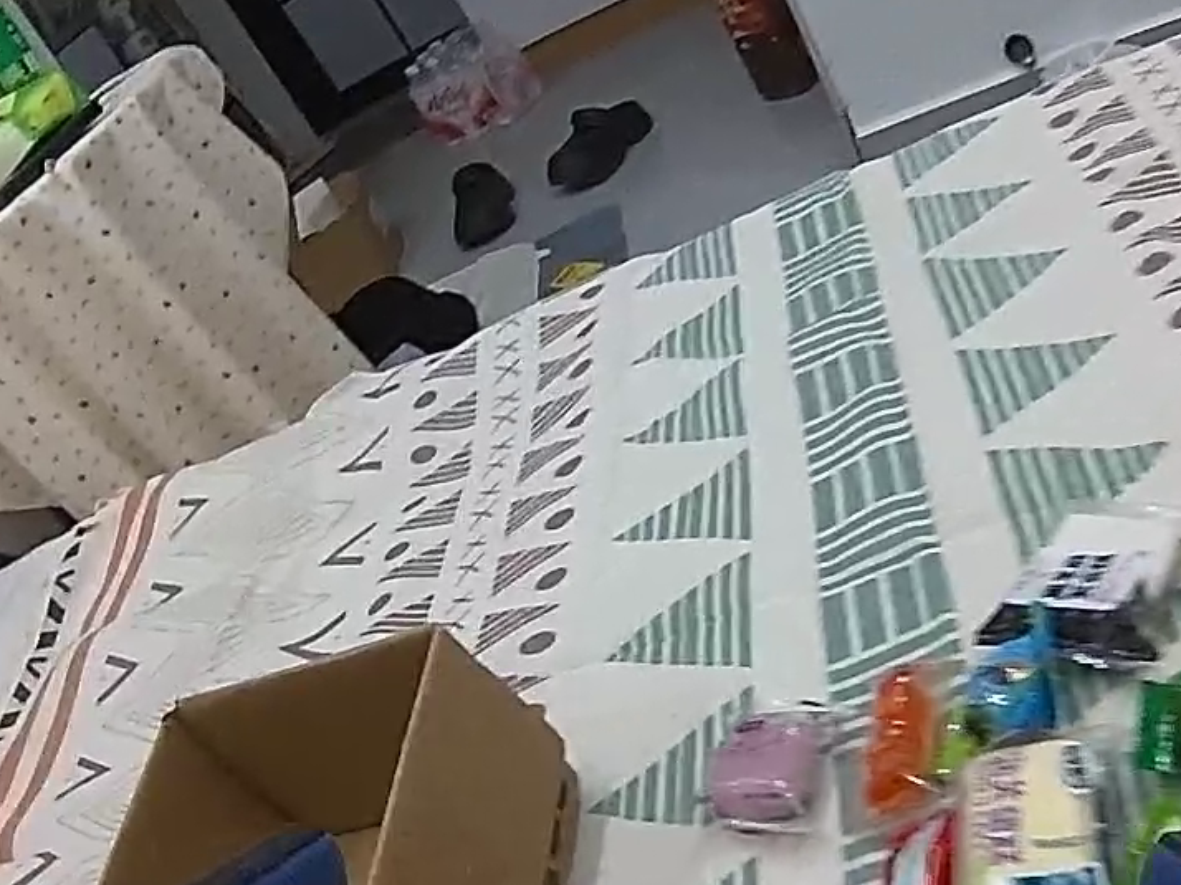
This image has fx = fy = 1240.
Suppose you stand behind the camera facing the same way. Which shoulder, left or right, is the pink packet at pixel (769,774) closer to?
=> Right.
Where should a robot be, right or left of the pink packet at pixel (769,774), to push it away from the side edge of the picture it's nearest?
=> Right.
